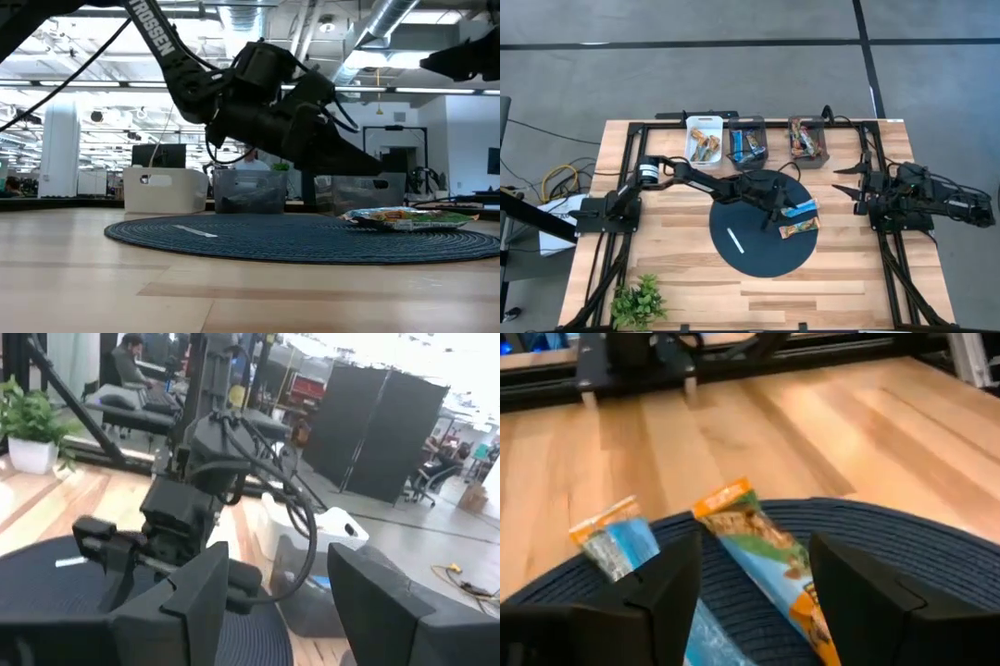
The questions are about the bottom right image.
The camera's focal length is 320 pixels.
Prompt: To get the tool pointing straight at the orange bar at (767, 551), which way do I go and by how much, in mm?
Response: Move the gripper 10 mm to the right and 29 mm down.

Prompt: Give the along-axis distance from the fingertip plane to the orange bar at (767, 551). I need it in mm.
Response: Something like 46 mm.

